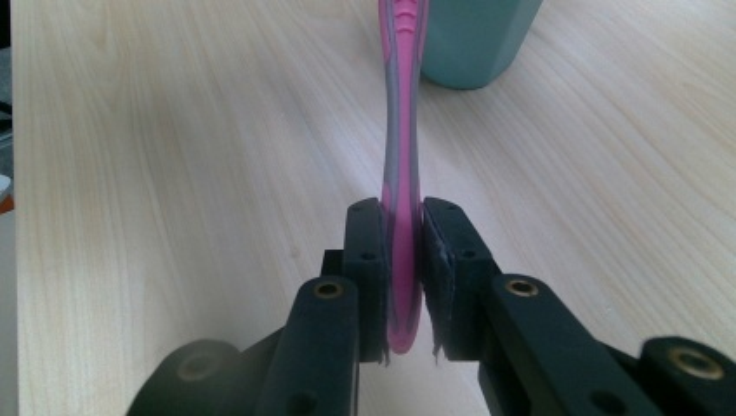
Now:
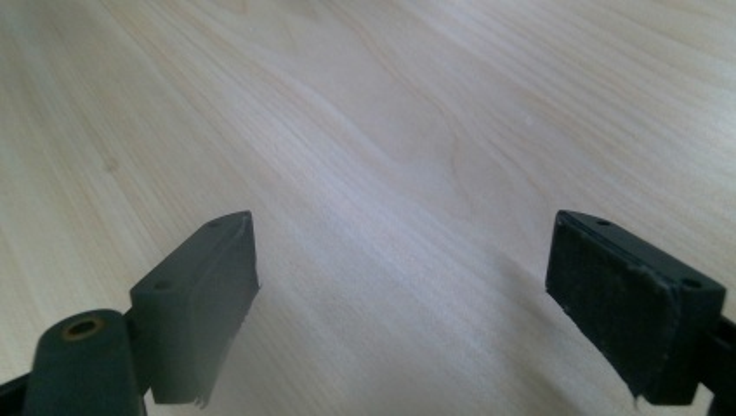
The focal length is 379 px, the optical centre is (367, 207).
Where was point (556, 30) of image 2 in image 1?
[648, 232]
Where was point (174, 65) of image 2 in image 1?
[346, 179]
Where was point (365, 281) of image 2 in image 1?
[458, 401]
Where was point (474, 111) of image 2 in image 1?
[565, 288]
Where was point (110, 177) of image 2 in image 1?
[293, 262]
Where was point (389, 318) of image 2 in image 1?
out of view
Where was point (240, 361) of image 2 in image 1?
out of view
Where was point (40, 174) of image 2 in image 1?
[247, 245]
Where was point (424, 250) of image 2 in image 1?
hidden
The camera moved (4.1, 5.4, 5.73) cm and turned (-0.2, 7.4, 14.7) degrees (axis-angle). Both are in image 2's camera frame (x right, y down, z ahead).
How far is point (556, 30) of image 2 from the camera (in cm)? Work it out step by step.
Match in image 1: (648, 232)
Lens distortion: small
Corrected for the turn = (648, 232) rotated by (0.2, -7.4, -14.7) degrees = (576, 168)
Shift in y = 168 - 30 = 138 px
Pixels from centre = 168 - 207 = -39 px
Depth = (focal length * move down - pixels from centre * move ahead) / shift = (379 * 5.4 - (-39) * 5.73) / 138 = (2046.6 - (-223.47)) / 138 = 2270.07 / 138 = 16.4 cm
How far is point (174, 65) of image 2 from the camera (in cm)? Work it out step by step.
Match in image 1: (346, 179)
Lens distortion: small
Corrected for the turn = (346, 179) rotated by (0.2, -7.4, -14.7) degrees = (290, 190)
Shift in y = 190 - 65 = 125 px
Pixels from centre = 190 - 207 = -17 px
Depth = (focal length * move down - pixels from centre * move ahead) / shift = (379 * 5.4 - (-17) * 5.73) / 125 = (2046.6 - (-97.41)) / 125 = 2144.01 / 125 = 17.2 cm
